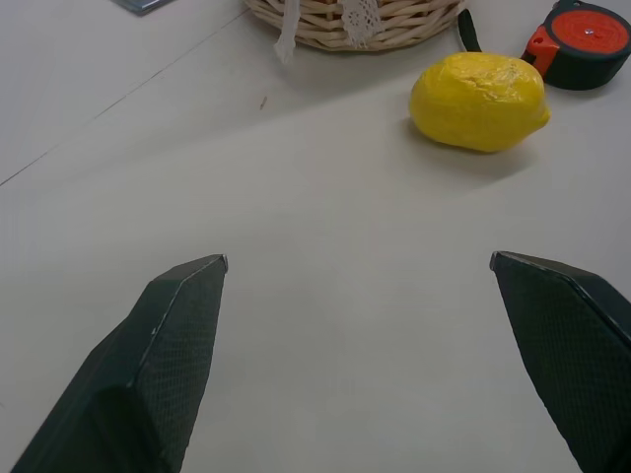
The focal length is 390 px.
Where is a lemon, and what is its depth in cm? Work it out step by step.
Pixel: (478, 101)
Endpoints: (413, 89), (550, 114)
Size in pixels = sqrt((550 - 413)**2 + (114 - 89)**2) = 139 px
Actual size ~ 7.7 cm
Distance from the camera = focal length * actual size / size in pixels = 390 * 7.7 / 139 = 21.6 cm
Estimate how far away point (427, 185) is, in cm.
24.0
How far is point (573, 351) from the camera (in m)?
0.07
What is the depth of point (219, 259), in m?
0.10
